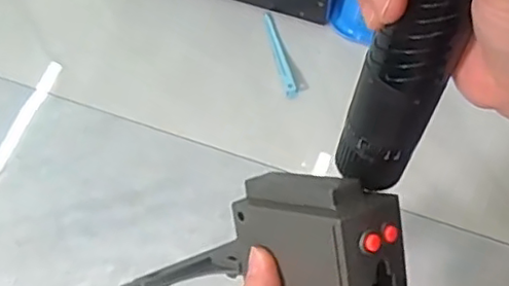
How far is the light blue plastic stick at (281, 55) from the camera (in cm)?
55.2
